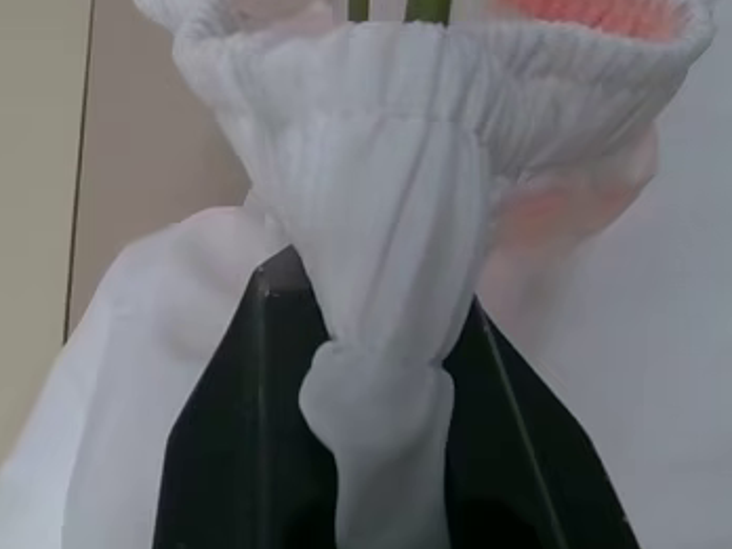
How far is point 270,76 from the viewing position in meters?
0.069

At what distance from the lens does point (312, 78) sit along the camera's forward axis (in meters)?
0.067

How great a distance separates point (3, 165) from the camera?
337 millimetres

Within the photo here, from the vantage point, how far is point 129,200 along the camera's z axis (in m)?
0.310

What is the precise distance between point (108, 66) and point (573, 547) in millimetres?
321

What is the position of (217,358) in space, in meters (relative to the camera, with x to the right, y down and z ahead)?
(-0.013, 0.007, 0.070)

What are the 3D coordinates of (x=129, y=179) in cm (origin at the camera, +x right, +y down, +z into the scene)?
(-9.2, -3.7, 31.4)

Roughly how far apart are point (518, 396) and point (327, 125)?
0.026m

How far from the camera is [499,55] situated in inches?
2.80

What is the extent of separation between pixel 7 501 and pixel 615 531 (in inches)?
10.18

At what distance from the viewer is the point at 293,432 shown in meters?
0.061

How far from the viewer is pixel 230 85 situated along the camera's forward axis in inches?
2.85

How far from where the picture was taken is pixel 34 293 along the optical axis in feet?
1.008

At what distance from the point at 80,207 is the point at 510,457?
0.925ft

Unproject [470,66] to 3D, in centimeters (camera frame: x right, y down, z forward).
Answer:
(0.8, -1.6, 6.5)

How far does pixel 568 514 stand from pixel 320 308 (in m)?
0.023

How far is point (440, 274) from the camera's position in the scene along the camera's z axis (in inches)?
2.50
